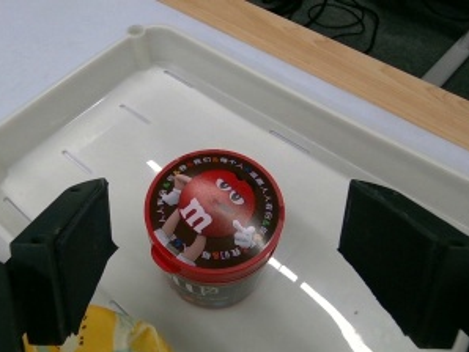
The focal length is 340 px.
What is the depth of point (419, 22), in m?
1.409
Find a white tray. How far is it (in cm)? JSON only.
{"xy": [161, 101], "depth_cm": 29.5}
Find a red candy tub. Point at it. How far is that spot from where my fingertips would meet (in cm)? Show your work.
Where the fingertips would meet: pixel (223, 208), depth ≈ 11.2 cm
Red candy tub: pixel (214, 209), depth ≈ 15.3 cm
Forward = object depth − fingertip depth = 15.3 − 11.2 = 4.1 cm
Right of the fingertips ≈ 0.0 cm
Down from the fingertips ≈ 0.3 cm
Total distance = √(forward² + right² + down²) = √(4.1² + 0.0² + 0.3²) = 4.1 cm
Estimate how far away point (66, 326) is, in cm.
7.0
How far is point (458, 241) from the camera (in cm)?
6.6
